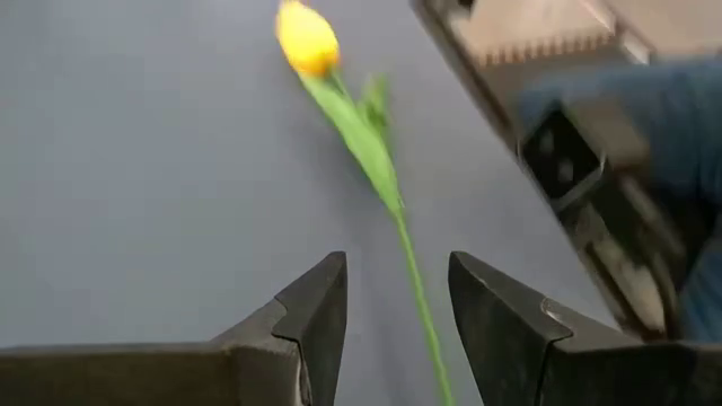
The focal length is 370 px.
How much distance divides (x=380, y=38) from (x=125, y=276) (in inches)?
9.55

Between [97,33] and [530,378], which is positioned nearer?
[530,378]

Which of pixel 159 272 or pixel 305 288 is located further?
pixel 159 272

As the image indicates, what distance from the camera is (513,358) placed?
0.226 feet

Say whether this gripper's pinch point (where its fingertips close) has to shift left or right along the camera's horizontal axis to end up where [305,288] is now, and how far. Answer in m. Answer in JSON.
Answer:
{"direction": "left", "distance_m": 0.023}

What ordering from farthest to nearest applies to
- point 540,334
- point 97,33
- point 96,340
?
point 97,33
point 96,340
point 540,334

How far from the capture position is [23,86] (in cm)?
24.0

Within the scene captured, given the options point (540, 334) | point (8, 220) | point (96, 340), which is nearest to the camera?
point (540, 334)

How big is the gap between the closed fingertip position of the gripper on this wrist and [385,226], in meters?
0.095

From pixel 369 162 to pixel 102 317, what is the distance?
0.151 metres

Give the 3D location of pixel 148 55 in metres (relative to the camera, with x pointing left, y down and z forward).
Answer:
(0.158, -0.110, 0.264)

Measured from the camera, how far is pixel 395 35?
0.971 feet

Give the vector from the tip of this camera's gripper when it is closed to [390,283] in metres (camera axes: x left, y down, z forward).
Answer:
(-0.003, 0.021, 0.078)

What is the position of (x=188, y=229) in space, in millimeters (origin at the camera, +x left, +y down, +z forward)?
(94, 12, 195)

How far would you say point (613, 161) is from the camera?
6.75 inches

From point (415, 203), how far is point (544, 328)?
15.4 centimetres

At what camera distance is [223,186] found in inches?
8.31

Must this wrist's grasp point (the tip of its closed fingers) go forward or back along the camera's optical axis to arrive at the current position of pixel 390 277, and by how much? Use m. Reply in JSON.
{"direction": "forward", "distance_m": 0.080}

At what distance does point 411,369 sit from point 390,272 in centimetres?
4.7

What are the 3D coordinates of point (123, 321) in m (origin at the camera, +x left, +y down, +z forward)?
(0.113, 0.054, 0.169)

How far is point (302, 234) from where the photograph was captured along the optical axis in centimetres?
19.9

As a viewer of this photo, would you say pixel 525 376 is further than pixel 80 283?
No

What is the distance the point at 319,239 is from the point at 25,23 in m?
0.288

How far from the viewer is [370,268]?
0.627ft

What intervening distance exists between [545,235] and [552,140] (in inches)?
2.11

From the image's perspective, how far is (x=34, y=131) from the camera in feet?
0.728

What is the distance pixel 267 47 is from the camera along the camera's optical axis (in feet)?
0.909
